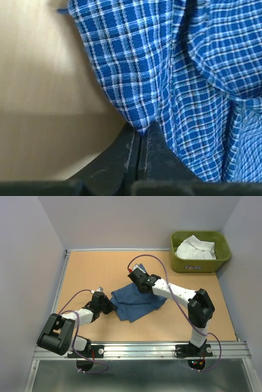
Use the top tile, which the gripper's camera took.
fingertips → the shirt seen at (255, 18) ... 8.4 cm
